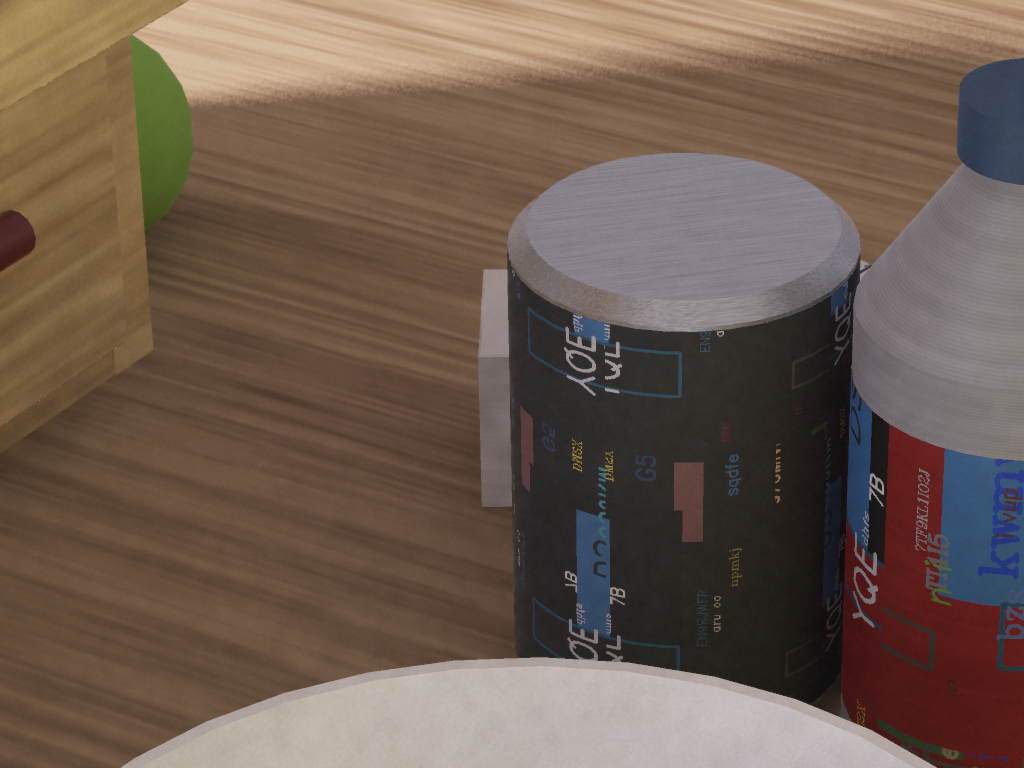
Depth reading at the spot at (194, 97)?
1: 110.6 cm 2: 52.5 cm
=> 1
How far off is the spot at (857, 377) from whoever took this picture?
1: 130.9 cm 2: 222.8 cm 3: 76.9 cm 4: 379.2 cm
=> 3
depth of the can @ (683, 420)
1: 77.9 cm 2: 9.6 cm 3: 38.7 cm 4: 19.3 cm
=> 1
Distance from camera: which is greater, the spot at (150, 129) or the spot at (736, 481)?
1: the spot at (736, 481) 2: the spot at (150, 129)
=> 2
